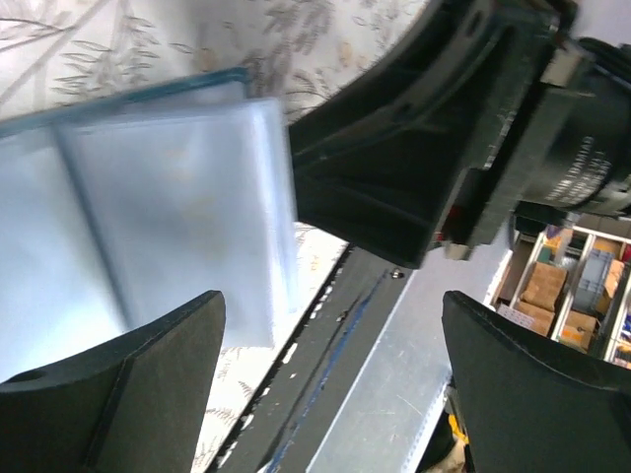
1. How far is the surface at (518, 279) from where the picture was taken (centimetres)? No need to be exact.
374 centimetres
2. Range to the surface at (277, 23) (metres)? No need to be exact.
0.20 metres
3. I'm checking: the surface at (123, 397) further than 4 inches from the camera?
nope
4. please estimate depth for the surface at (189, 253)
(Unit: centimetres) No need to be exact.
16 centimetres
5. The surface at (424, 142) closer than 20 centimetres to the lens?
yep
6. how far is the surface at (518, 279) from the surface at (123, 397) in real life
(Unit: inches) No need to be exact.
163 inches
